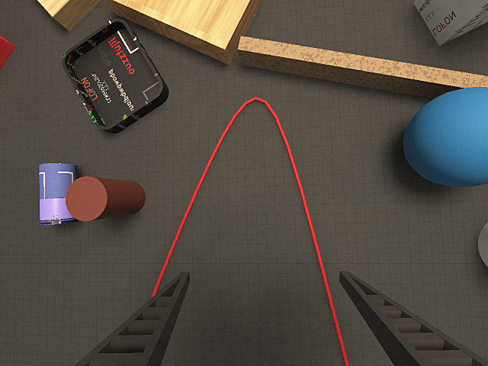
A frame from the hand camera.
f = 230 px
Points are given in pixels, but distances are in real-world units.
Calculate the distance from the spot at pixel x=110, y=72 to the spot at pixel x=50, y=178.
About 4.2 inches
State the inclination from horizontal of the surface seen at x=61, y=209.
About 49°
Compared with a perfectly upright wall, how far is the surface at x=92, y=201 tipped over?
About 90°
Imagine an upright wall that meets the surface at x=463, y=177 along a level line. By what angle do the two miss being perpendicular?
About 64°
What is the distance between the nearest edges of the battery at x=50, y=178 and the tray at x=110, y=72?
About 1.5 inches
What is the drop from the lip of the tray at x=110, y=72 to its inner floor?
About 0.4 inches
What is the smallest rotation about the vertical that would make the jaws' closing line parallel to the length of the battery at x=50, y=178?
About 87°
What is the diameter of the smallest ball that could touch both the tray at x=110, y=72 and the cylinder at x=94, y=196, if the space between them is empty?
About 1.8 inches
